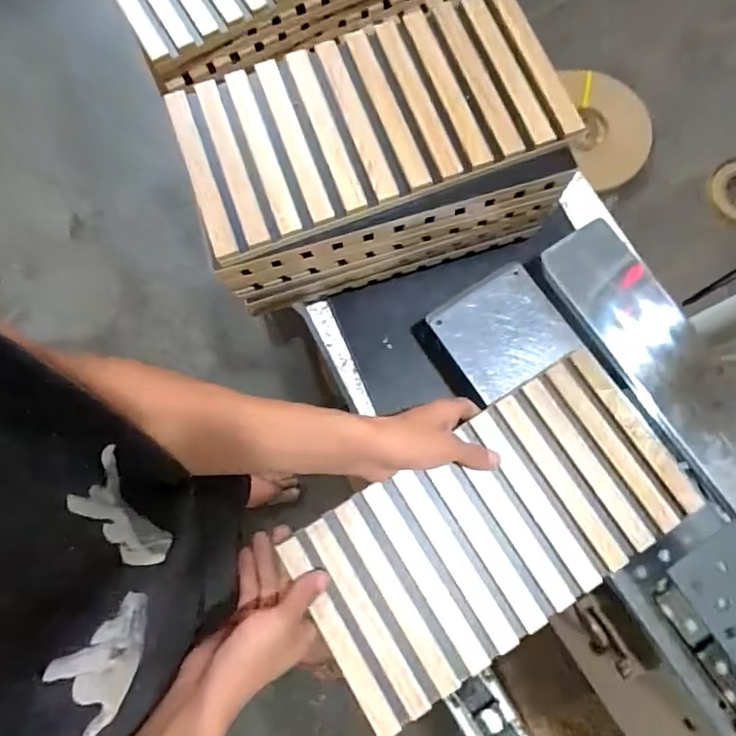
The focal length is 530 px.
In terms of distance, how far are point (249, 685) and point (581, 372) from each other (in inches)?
16.15

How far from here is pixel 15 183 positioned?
1628 millimetres

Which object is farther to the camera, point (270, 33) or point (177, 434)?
point (270, 33)

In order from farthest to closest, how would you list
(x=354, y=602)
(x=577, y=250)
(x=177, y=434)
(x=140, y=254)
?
(x=140, y=254) > (x=577, y=250) > (x=354, y=602) > (x=177, y=434)

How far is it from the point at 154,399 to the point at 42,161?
1641mm

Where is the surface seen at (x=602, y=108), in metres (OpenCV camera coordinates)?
(0.734, -0.812, 1.627)

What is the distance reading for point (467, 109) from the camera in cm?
51.6

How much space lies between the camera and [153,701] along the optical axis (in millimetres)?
405

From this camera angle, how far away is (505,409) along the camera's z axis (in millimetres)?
525

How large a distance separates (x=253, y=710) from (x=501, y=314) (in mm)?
1210

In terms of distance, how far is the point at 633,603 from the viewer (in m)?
0.526

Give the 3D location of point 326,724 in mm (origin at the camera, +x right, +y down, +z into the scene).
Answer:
(-97, 836, 1302)

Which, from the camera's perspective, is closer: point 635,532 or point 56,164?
point 635,532

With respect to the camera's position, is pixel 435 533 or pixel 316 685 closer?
pixel 435 533

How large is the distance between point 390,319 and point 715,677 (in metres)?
0.476

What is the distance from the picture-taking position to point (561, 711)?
4.253 ft

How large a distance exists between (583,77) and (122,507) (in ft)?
5.816

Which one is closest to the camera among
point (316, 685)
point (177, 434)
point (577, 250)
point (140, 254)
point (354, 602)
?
point (177, 434)

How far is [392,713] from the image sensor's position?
46.9 centimetres

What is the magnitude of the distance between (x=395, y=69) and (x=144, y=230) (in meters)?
1.344

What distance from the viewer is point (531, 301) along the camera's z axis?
578mm

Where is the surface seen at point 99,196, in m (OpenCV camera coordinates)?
(-0.831, -0.534, 1.638)

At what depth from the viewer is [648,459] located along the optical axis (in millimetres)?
519
